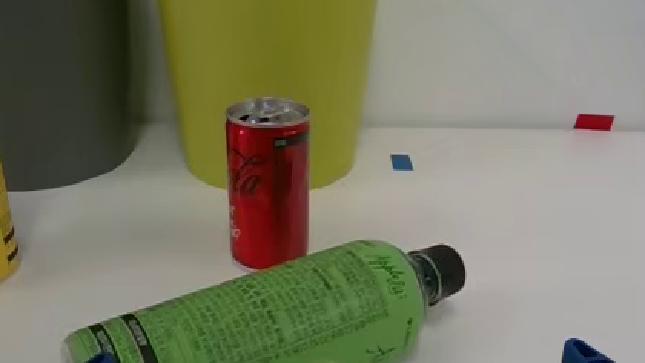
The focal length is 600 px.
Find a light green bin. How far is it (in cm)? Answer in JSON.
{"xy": [263, 28], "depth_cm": 43.5}
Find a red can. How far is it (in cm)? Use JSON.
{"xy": [266, 182], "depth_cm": 36.4}
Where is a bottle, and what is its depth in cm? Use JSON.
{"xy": [266, 343], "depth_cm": 25.4}
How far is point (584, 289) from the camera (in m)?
0.40
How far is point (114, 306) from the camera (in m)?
0.35
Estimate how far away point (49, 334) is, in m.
0.33
